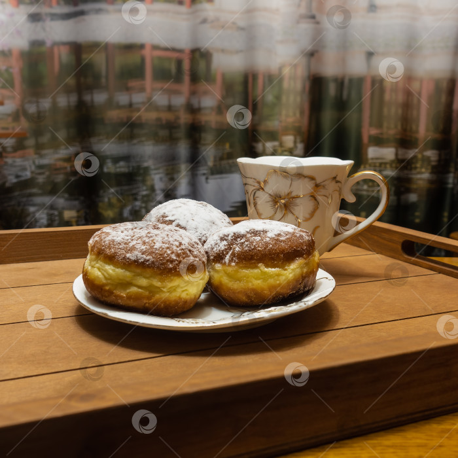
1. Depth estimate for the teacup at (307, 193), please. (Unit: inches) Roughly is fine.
21
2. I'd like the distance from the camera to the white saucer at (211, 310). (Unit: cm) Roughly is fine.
45
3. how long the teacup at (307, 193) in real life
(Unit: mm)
114
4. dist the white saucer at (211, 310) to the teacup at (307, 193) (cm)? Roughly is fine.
14
